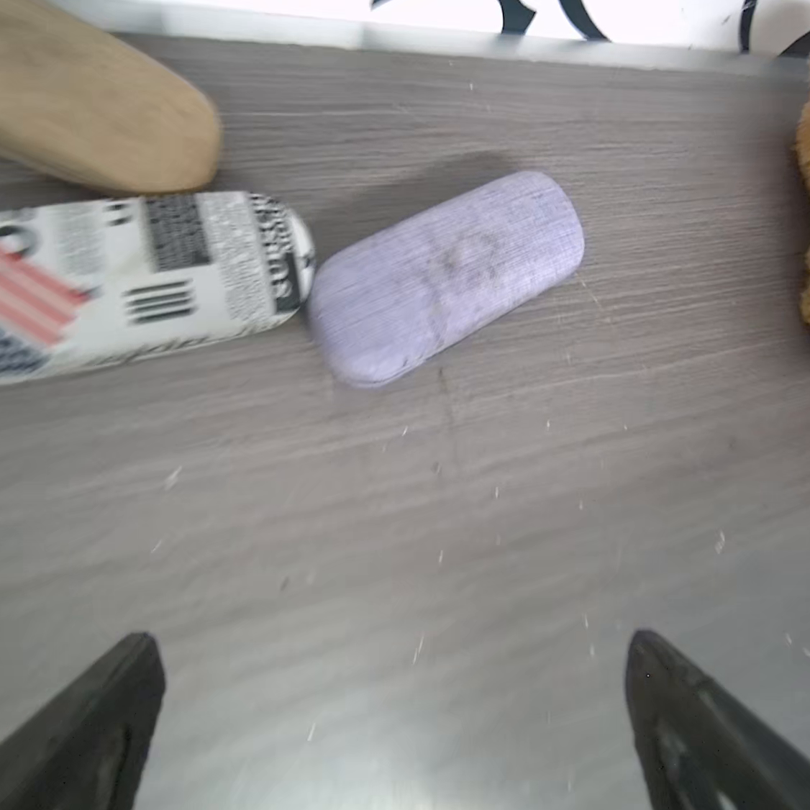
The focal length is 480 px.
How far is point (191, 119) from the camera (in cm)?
21.2
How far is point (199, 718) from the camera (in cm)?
20.0
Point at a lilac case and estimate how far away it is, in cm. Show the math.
Pixel: (413, 288)
Endpoints: (415, 215), (473, 331)
Size in the image = √((473 - 415)² + (331 - 215)²) = 130 px
Physical size ≈ 5.7 cm
Distance = focal length × physical size / size in the image = 480 × 5.7 / 130 = 21.0 cm
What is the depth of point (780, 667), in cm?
29.2
